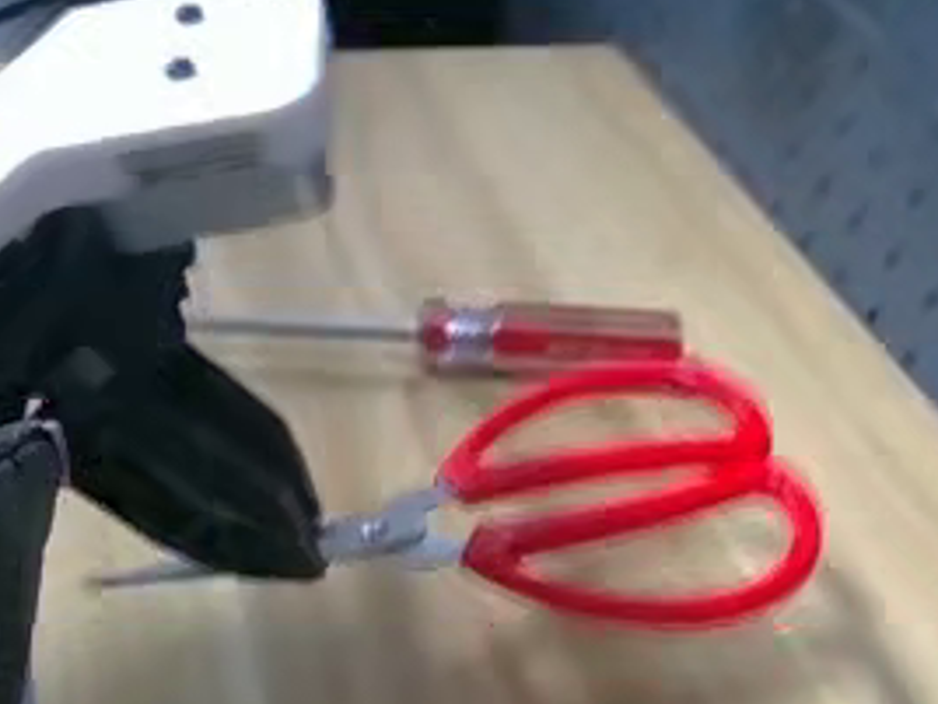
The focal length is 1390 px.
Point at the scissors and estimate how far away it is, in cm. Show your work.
Location: (729, 464)
Edge pixels: (411, 493), (810, 493)
Size in pixels = 810 - 411 = 399 px
Physical size ~ 10.7 cm
Depth = focal length * physical size / size in pixels = 1390 * 10.7 / 399 = 37.3 cm
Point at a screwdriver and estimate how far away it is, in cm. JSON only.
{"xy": [456, 334], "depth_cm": 42.3}
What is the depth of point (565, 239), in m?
0.49
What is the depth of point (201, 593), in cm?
34.3
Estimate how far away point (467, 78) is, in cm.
59.1
